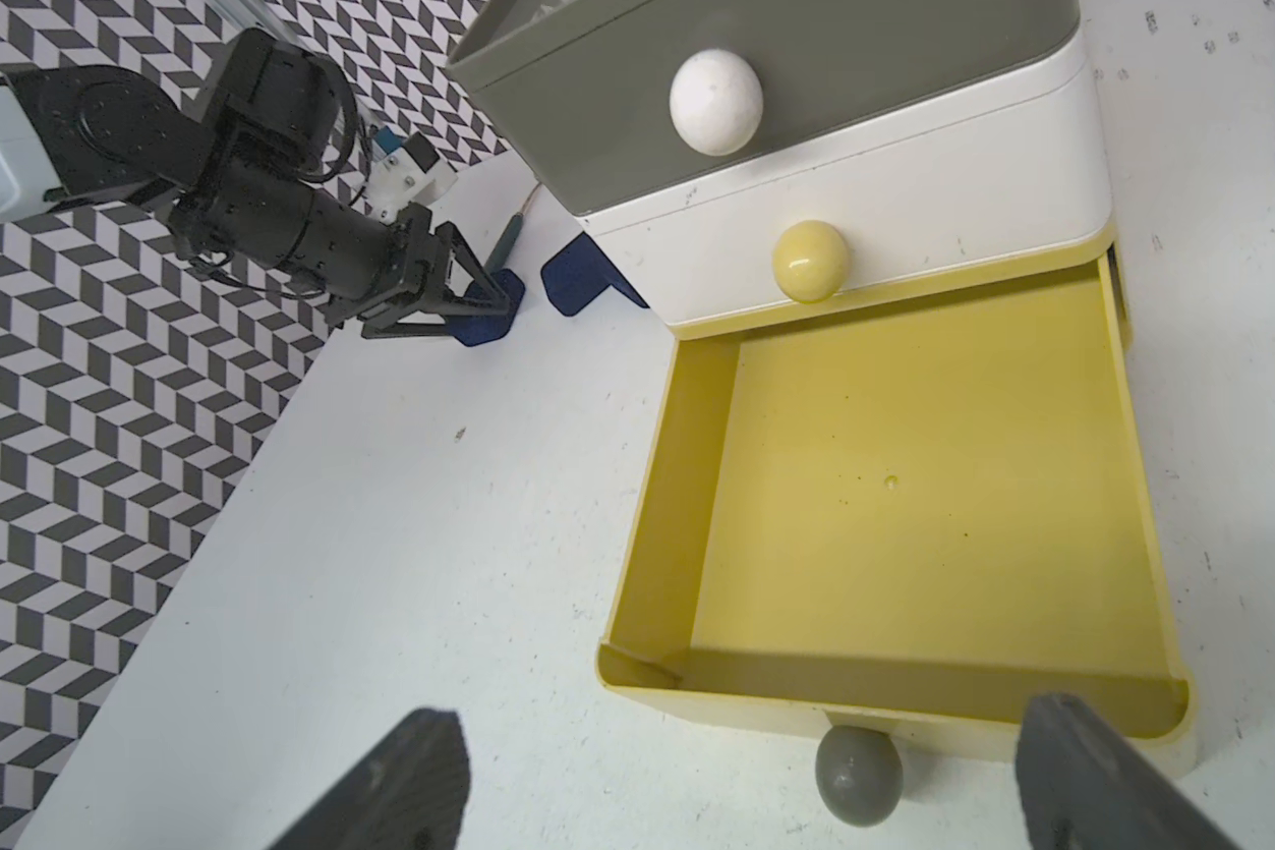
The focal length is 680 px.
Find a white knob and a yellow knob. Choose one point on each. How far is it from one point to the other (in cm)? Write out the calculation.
White knob: at (718, 89), depth ≈ 19.8 cm
Yellow knob: at (813, 253), depth ≈ 24.5 cm
Difference in the image plane ≈ 5.3 cm
Depth difference = 24.5 - 19.8 = 4.7 cm
Straight-line distance = √(difference in the image plane² + depth difference²) = √(5.3² + 4.7²) = 7.1 cm
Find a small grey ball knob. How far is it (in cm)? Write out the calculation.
Position in the image: (861, 772)
Edges: (815, 776), (902, 776)
Size in the image = 902 - 815 = 87 px
Physical size ≈ 2.7 cm
Distance from the camera = focal length × physical size / size in the image = 680 × 2.7 / 87 = 21.1 cm
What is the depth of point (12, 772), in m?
0.529
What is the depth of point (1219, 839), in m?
0.065
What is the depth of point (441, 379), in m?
0.537
